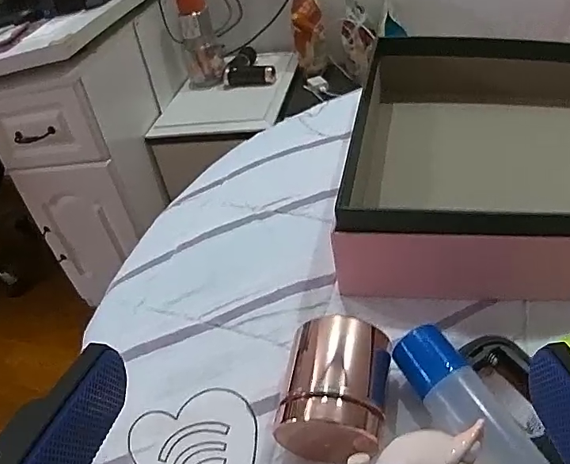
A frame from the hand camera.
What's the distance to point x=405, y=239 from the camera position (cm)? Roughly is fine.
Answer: 23
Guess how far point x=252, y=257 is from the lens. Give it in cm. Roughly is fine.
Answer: 30
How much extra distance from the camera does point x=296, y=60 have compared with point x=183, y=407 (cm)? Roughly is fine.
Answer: 96
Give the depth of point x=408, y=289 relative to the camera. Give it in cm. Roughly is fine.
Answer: 25
